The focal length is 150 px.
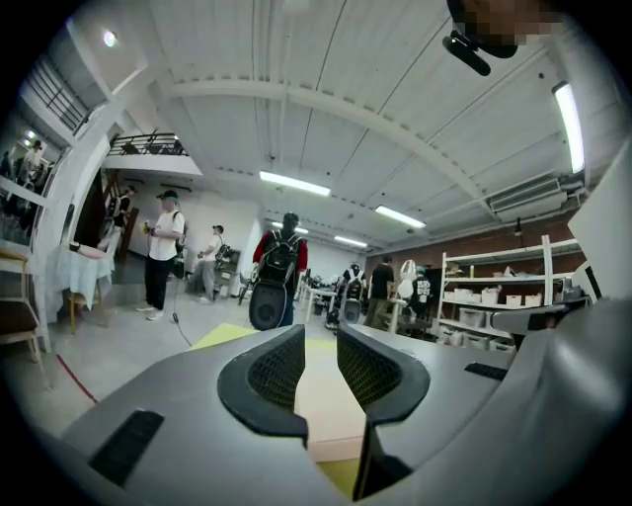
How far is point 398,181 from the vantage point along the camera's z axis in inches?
92.20

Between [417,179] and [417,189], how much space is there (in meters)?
0.28

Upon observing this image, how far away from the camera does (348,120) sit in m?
1.47

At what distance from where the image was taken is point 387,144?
5.559ft

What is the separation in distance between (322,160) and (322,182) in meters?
0.61

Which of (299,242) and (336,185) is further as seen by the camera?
(336,185)

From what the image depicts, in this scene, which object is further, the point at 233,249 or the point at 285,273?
the point at 233,249

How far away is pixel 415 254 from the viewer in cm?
434.5

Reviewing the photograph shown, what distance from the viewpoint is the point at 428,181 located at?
211.3 cm

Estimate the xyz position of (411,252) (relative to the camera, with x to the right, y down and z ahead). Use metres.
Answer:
(2.959, 0.025, 4.526)

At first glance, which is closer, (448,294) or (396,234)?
(448,294)

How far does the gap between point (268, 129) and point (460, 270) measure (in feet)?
13.78

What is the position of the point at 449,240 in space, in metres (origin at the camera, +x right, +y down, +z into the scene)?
(3.436, -0.299, 3.298)

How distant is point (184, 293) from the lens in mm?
2705

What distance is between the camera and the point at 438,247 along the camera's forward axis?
357.8 centimetres

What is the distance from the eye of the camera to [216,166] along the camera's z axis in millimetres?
2657

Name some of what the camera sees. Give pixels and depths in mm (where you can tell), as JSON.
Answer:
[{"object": "backpack", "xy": [278, 266], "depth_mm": 1415}, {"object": "folder", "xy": [327, 404]}]

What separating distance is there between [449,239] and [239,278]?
19.077ft
